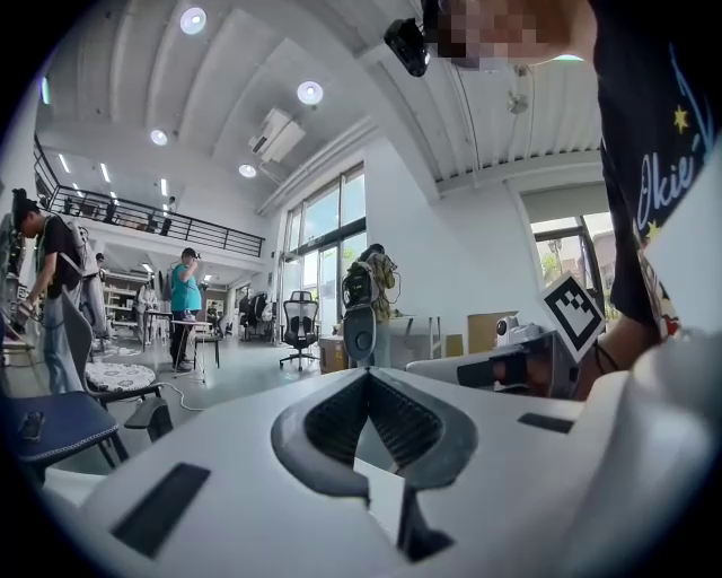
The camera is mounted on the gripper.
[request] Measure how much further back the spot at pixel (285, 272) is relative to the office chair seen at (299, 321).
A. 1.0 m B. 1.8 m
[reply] B
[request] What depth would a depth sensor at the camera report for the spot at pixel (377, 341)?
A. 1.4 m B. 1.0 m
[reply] A
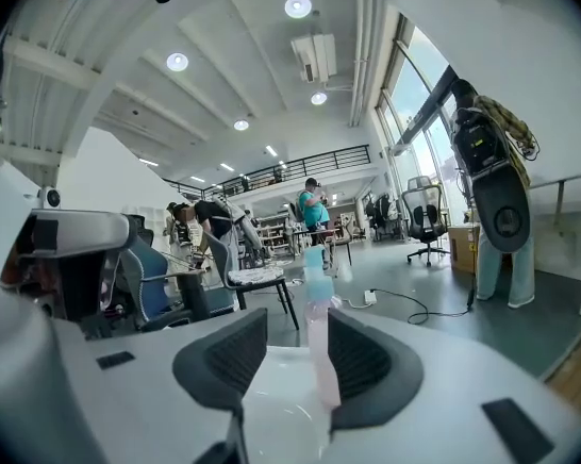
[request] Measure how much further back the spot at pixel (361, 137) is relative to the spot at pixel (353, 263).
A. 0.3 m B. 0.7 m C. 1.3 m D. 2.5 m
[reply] D
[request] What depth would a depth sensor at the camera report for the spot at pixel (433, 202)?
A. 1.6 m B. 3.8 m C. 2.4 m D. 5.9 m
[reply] A
